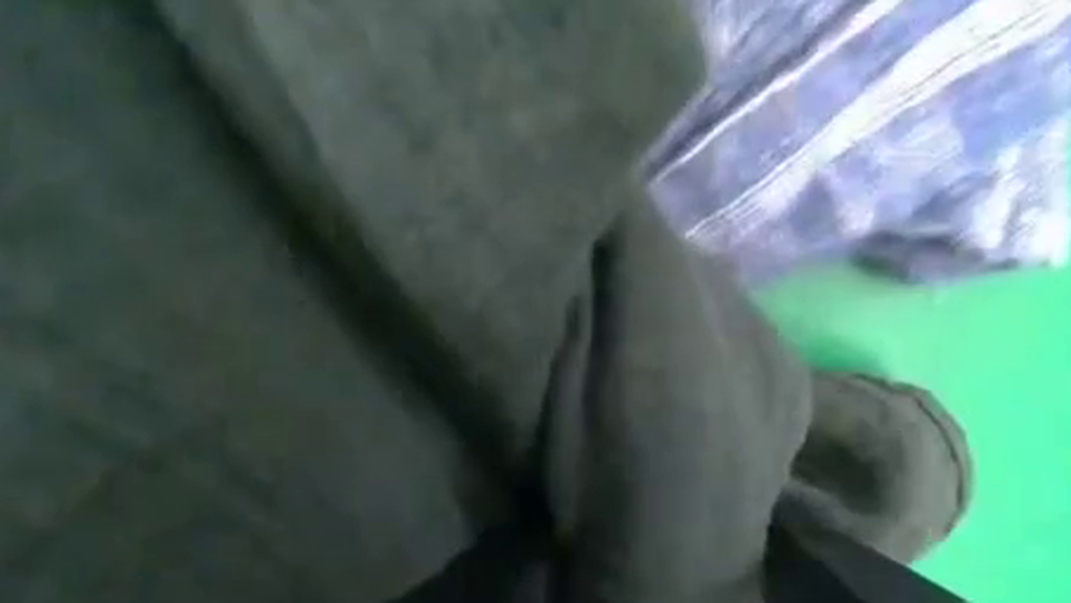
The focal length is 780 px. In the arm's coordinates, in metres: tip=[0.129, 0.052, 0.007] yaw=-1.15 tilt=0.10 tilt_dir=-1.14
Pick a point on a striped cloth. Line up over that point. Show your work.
Striped cloth: at (899, 112)
Where the gripper would land: (663, 550)
Error right in the image ≈ 0.036 m
Error up in the image ≈ 0.059 m
Image right, in the arm's axes = (cos(yaw), sin(yaw)) = (cos(-1.15), sin(-1.15)) = (0.408, -0.913)
Image up, in the arm's axes = (-sin(yaw), cos(yaw)) = (0.913, 0.408)
Move = error right · image right + error up · image up = 0.036 · (0.408, -0.913) + 0.059 · (0.913, 0.408) = (0.069, -0.009) m
New position = tip + move = (0.129, 0.052) + (0.069, -0.009) = (0.198, 0.043) m
Length of the move = √(0.069² + (-0.009)²) = 0.070 m
Lined up to begin with (within 0.02 m)? 0.070 ≥ 0.02, so no
